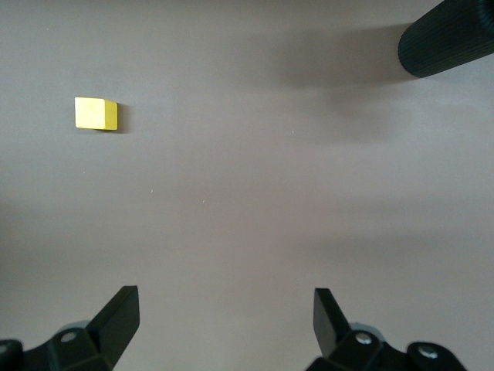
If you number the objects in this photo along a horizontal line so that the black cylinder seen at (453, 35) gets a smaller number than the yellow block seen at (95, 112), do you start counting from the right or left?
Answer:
Right
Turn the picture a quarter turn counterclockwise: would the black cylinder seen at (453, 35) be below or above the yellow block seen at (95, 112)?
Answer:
Above
